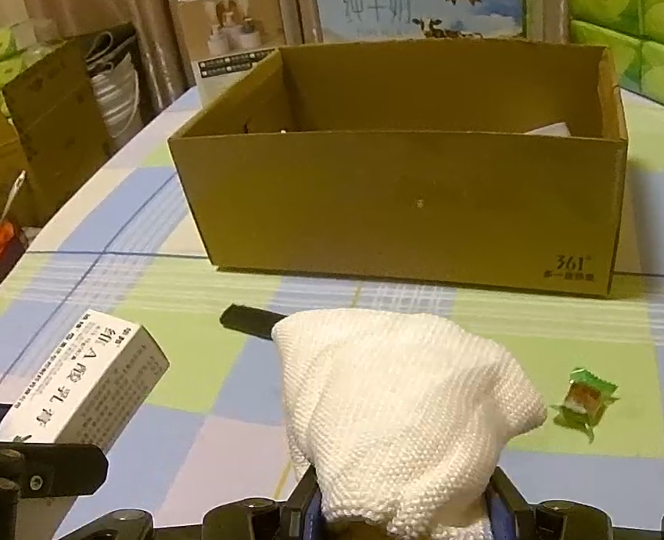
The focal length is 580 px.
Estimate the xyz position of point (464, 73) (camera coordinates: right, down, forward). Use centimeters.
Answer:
(12.3, -19.2, 53.4)

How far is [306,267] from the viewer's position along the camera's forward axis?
47.6 cm

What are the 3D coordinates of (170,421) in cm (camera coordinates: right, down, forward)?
(-11.1, 10.0, 37.9)

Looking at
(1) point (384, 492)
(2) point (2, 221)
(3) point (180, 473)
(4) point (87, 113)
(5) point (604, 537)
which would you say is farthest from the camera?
(4) point (87, 113)

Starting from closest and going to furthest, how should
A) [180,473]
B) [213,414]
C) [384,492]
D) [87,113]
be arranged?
[384,492], [180,473], [213,414], [87,113]

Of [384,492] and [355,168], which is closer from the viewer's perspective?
[384,492]

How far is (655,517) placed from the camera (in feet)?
0.84

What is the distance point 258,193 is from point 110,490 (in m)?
0.24

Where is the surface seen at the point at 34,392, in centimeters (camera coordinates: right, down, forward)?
(-11.8, 4.4, 20.6)

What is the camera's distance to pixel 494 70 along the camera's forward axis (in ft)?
1.71

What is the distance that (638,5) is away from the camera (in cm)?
59.7

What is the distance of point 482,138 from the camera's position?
1.153 feet

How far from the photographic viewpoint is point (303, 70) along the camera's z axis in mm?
590

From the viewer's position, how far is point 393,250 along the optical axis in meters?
0.43

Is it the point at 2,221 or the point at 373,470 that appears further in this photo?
the point at 2,221

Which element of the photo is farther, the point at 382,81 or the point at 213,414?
the point at 382,81

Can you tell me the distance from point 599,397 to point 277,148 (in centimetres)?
27.1

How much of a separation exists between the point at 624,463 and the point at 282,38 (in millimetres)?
634

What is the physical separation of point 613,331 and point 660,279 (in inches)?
2.94

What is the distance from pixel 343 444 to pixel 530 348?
0.29 meters

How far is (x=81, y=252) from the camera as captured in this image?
1.935 ft

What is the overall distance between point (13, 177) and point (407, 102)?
41.48 inches

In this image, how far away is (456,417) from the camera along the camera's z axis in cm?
12.1
